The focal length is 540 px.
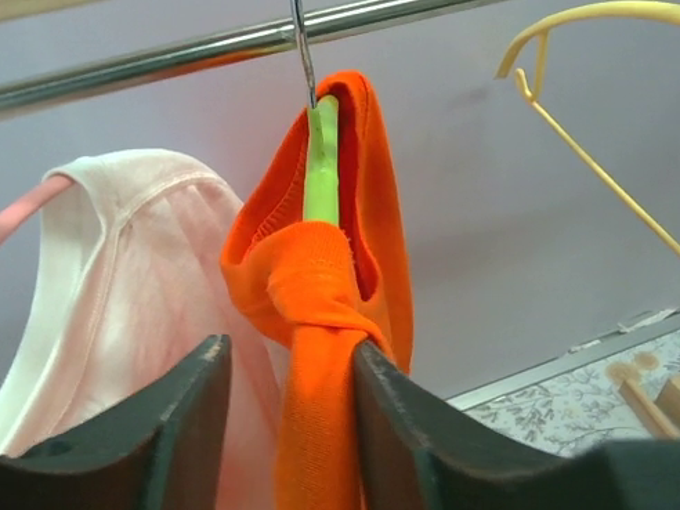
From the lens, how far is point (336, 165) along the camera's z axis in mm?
192

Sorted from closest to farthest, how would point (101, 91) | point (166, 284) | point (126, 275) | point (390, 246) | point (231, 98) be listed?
1. point (101, 91)
2. point (390, 246)
3. point (126, 275)
4. point (166, 284)
5. point (231, 98)

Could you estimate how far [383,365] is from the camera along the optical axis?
119 millimetres

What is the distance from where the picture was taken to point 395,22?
180 millimetres

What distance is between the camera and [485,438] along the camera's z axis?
0.08 metres

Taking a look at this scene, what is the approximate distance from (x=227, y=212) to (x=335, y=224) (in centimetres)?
21.5

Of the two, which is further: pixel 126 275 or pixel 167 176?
pixel 167 176

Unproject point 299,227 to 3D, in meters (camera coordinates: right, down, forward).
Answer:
(-0.012, -0.008, 0.164)

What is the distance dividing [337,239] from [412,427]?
0.283ft

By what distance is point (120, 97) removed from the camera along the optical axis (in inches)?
14.22

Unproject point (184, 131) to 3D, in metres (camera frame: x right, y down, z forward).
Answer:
(-0.112, -0.088, 0.387)

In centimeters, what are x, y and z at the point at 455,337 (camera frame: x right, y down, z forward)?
(13.8, 10.0, 66.0)

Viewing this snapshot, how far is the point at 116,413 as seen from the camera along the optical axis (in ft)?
0.28

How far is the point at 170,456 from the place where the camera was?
0.241 ft

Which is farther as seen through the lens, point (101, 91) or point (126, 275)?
point (126, 275)

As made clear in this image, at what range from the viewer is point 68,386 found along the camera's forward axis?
0.715 feet

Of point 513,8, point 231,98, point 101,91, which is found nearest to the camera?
point 101,91

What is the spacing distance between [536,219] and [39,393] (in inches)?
20.06

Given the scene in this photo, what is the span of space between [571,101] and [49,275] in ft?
1.50

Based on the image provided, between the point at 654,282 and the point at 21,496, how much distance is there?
831 mm

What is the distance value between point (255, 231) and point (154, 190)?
0.12 metres

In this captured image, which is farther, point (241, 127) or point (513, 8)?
point (513, 8)

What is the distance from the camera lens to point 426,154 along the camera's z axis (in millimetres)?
477
